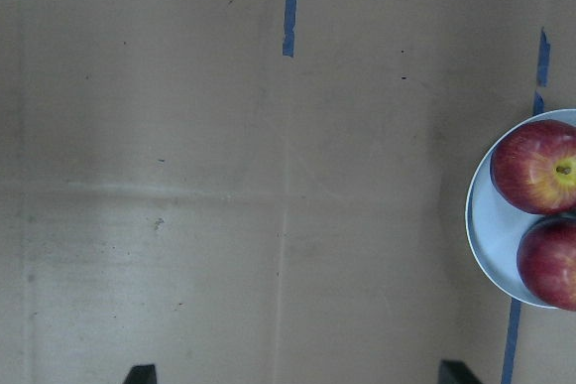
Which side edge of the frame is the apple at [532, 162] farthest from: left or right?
left
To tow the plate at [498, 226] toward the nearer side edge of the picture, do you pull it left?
no
